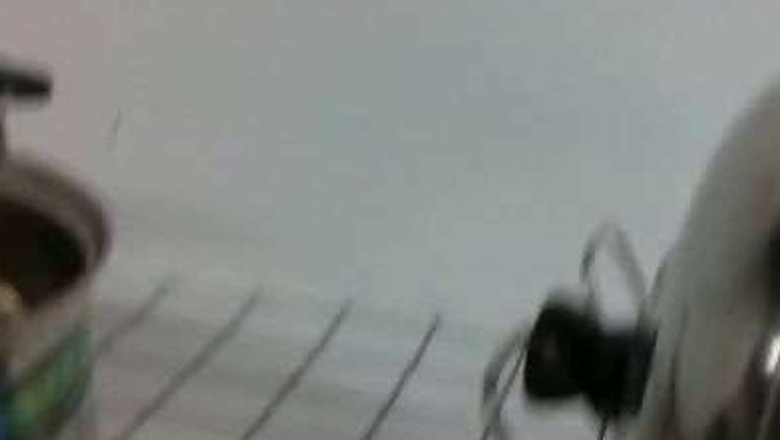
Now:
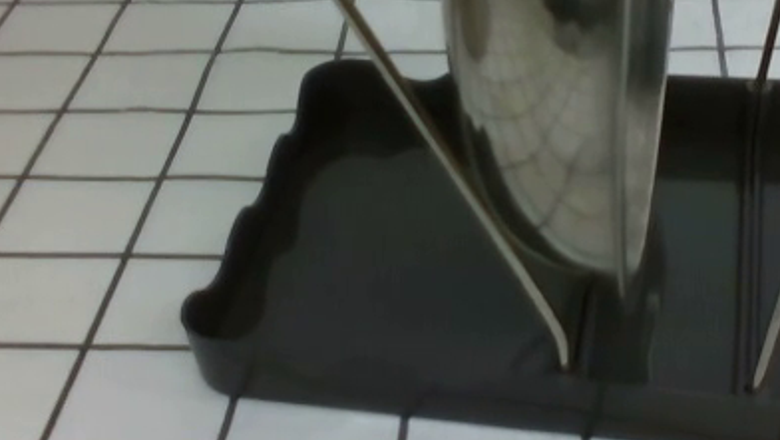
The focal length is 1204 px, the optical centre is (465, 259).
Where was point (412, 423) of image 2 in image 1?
out of view
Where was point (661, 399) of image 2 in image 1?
out of view
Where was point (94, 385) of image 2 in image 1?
out of view
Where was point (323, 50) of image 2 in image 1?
out of view
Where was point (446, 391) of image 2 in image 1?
out of view
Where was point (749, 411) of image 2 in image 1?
out of view
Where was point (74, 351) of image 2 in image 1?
out of view
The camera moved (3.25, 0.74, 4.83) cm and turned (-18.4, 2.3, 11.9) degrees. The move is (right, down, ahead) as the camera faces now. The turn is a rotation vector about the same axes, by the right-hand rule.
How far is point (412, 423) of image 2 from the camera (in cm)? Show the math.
In image 1: out of view, so can't triangulate
Depth: about 33.8 cm
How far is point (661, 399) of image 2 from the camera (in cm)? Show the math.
In image 1: out of view, so can't triangulate
Depth: about 31.5 cm
